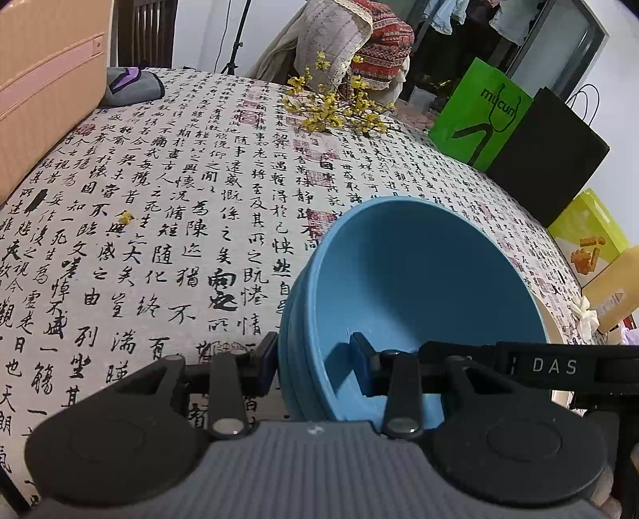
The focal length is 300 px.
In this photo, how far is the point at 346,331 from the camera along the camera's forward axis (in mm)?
162

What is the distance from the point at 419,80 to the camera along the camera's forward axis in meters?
3.079

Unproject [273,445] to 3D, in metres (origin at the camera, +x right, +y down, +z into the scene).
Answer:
(-0.009, 0.038, 0.054)

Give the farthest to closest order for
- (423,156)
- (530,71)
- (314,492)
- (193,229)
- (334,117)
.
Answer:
(530,71) > (423,156) > (334,117) > (193,229) > (314,492)

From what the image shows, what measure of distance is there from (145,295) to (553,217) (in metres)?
0.967

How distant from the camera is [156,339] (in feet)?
0.679

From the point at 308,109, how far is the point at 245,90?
14.4 cm

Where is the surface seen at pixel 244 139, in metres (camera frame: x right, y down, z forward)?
(-0.109, -0.190, 0.414)

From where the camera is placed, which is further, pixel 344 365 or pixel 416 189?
pixel 416 189

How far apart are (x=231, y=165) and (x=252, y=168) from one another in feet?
0.092

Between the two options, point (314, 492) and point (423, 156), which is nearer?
point (314, 492)

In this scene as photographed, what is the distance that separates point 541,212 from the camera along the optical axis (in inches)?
26.97

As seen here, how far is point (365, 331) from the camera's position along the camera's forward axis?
0.564 ft

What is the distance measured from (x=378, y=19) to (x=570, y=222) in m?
0.957

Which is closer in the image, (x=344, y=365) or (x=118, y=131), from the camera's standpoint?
(x=344, y=365)

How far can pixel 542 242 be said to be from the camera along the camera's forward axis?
2.024ft

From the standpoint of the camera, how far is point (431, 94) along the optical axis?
3.286 meters

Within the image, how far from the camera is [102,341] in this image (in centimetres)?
18.6

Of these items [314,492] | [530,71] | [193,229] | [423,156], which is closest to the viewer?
[314,492]

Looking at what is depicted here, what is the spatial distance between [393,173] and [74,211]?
485mm

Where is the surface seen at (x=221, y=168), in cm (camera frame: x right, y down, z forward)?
(-12.3, -12.5, 35.5)

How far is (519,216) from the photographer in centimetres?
64.8

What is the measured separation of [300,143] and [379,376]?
43.2 cm
